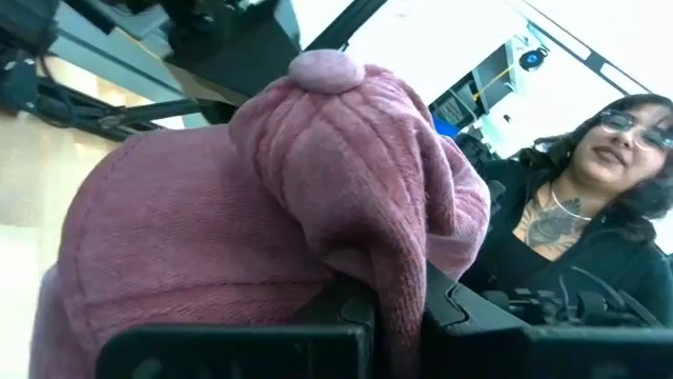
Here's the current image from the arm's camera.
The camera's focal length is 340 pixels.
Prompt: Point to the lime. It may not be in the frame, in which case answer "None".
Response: None

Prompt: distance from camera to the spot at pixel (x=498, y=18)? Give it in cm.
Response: 325.9 cm

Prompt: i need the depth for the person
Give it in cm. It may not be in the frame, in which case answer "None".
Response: 80.4 cm

